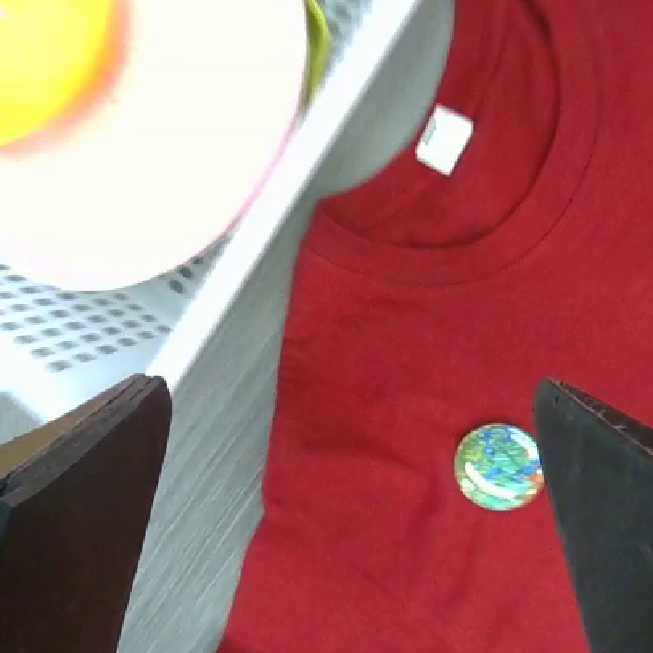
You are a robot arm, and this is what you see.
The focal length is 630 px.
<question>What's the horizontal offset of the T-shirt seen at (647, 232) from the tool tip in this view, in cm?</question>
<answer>right by 13.6 cm</answer>
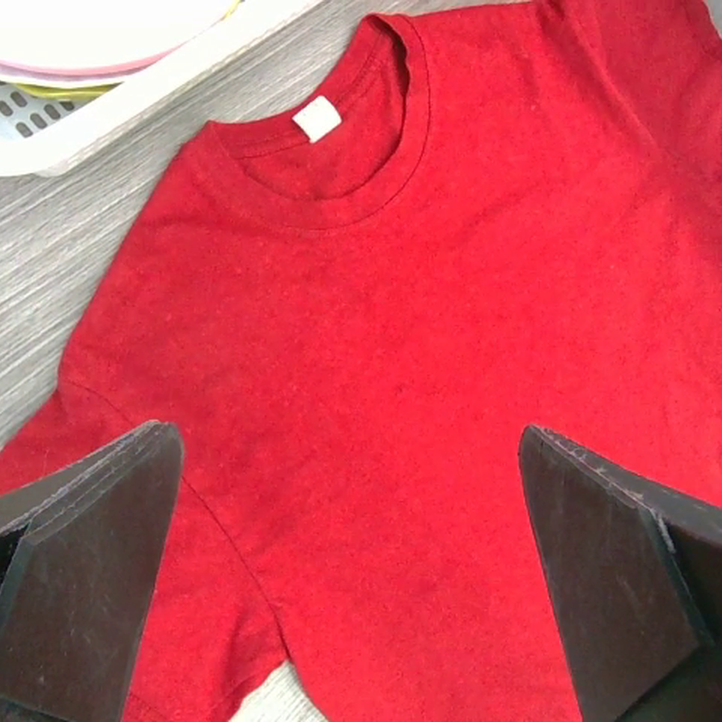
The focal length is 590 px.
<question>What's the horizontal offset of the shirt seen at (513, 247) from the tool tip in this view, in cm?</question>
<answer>right by 11.3 cm</answer>
